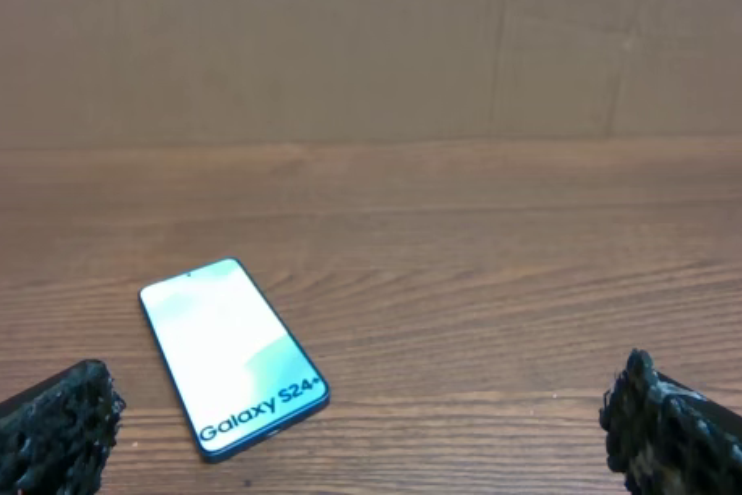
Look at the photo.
Let's figure out how wide the phone is. Report lengths in centimetres. Leave out the unit.
=> 7.3
How far into the scene is the phone, counting from the camera? Report lengths in centimetres. Leave out the unit.
=> 30.5
